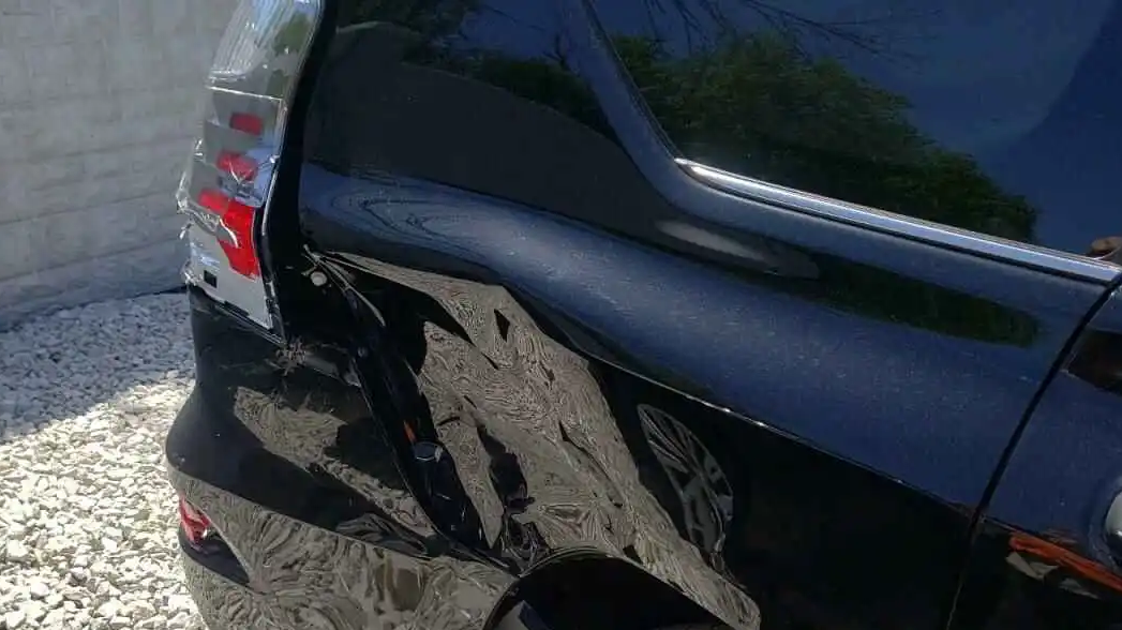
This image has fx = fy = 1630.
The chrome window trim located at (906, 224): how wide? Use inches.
0.8 in
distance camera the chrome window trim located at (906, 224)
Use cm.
192.9 cm
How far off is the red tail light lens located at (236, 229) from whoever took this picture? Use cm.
240.3 cm
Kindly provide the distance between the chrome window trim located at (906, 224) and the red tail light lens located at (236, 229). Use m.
0.986 m
